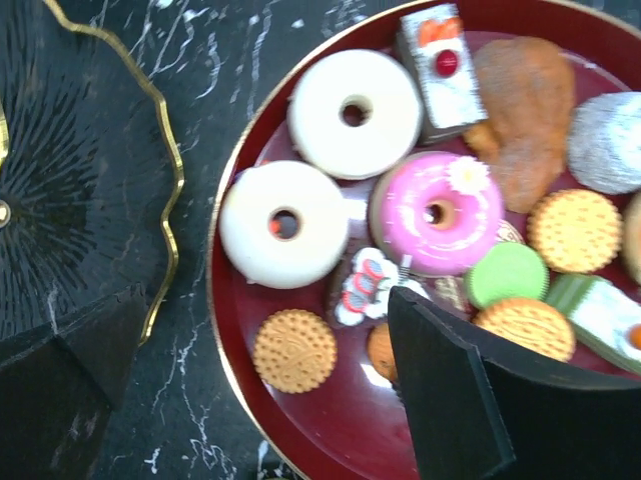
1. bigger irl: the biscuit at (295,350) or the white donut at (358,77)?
The white donut.
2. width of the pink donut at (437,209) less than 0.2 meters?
Yep.
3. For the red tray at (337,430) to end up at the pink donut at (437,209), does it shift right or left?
Right.
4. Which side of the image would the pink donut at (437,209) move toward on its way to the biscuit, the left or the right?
Left.
